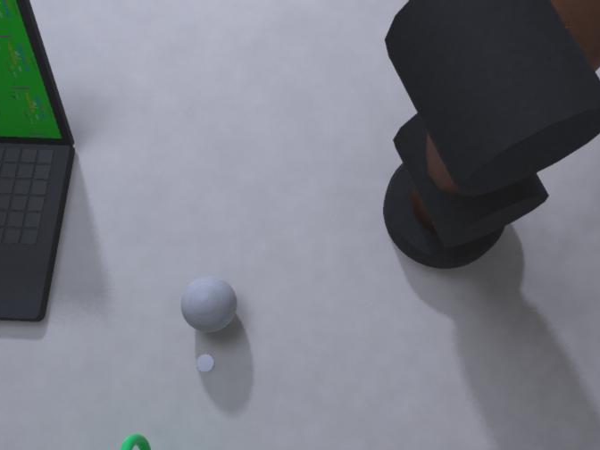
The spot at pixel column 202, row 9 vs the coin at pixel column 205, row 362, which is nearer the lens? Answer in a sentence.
The coin at pixel column 205, row 362 is nearer the lens.
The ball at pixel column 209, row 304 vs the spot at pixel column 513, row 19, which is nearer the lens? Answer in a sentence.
The spot at pixel column 513, row 19 is nearer the lens.
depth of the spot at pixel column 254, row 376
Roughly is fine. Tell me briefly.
Somewhere near 60 centimeters.
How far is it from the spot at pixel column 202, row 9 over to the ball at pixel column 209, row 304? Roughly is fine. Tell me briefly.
roughly 39 centimeters
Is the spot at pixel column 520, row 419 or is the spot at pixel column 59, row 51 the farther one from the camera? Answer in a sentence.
I'd go with the spot at pixel column 59, row 51.
